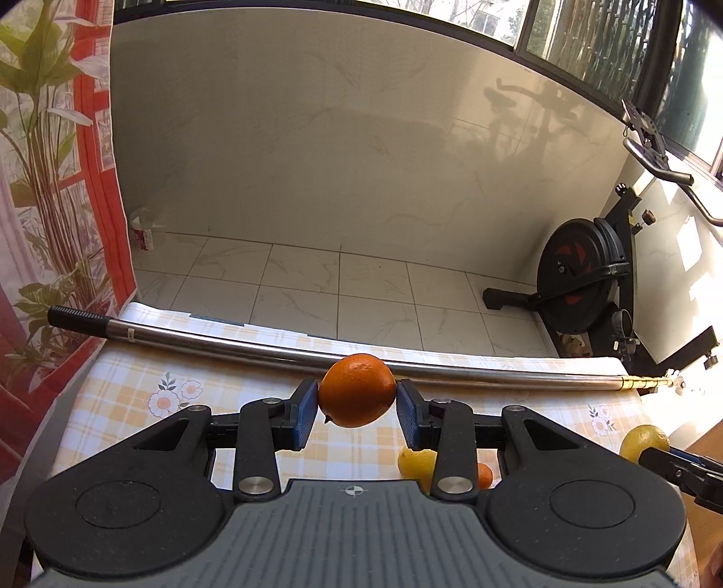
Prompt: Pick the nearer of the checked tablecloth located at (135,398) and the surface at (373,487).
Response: That would be the surface at (373,487).

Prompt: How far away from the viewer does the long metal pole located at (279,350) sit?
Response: Approximately 39.8 centimetres.

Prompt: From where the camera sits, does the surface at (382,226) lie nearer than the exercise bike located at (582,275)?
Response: no

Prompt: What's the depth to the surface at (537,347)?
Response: Somewhere near 125.4 centimetres.

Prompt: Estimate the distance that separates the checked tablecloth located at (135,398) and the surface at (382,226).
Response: About 119.7 centimetres apart.

